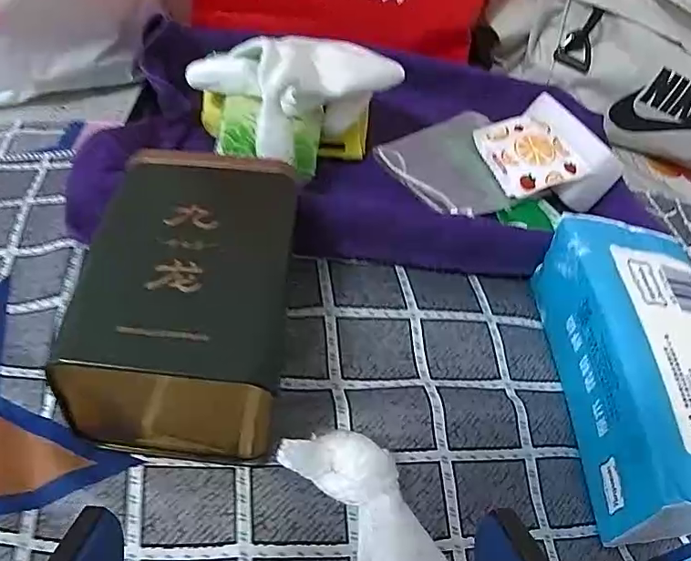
Q1. is the dark green tin near column 180, row 301 nearer to camera compared to the blue tissue pack near column 655, row 363
A1. yes

Q2. Distance, the blue tissue pack near column 655, row 363 to the twisted white tissue near column 382, row 538?
A2. 5.5 inches

Q3. Camera-to-grey Nike bag near column 636, row 55 range?
A3. 16.6 inches

Q4. How far does the surface at column 492, row 14 sit from the surface at column 519, row 29?
A4. 1.0 inches

Q5. What depth would a depth sensor at the camera report for the purple cloth near column 399, row 210?
A5. 11.2 inches

Q6. How much extra depth does the surface at column 519, row 29 have over the surface at column 634, row 300?
A6. 7.9 inches

Q7. Does the camera see the twisted white tissue near column 382, row 538 at a greater distance than the surface at column 492, row 14?
A7. no

Q8. So how far away from us is the surface at column 536, row 181 in this picture?
A8. 13.7 inches

